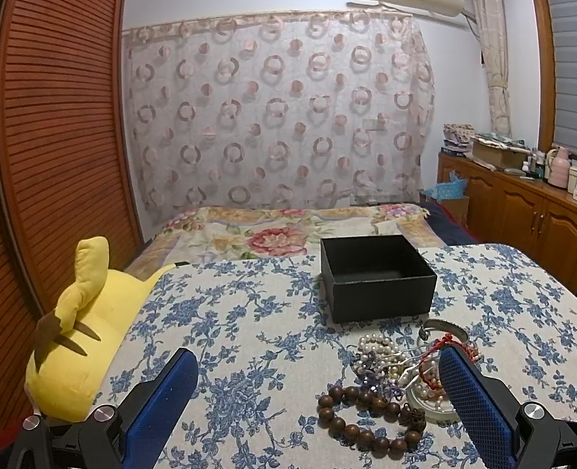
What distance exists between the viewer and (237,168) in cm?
216.9

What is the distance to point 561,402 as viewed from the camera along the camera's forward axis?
172 millimetres

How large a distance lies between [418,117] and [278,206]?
1.300 meters

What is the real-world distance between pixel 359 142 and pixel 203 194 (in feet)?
4.013

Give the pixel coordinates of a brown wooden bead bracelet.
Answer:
(369,416)

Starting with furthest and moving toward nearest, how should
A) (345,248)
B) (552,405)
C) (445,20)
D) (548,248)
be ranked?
1. (445,20)
2. (548,248)
3. (345,248)
4. (552,405)

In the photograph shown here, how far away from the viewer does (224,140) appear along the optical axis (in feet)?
6.847

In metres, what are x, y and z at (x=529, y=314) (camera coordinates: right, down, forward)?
(0.333, 0.104, 0.308)

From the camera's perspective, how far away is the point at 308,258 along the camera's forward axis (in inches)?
19.81

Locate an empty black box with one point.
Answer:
(376, 277)

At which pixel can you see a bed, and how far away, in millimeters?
[290,230], 1364 millimeters

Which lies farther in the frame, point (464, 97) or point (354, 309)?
point (464, 97)

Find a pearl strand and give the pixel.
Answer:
[376,345]

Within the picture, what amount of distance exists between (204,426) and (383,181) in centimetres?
225.2

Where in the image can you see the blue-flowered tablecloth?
[246, 372]

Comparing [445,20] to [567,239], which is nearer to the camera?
[567,239]

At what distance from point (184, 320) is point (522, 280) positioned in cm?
52.8

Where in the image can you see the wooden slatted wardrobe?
(27, 152)

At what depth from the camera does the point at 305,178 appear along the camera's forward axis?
223.1 centimetres

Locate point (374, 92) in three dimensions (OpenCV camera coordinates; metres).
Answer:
(0.607, -1.074, 1.994)

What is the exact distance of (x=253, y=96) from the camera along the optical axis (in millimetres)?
1988

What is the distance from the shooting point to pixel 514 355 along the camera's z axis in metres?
0.249

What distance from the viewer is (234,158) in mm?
2138
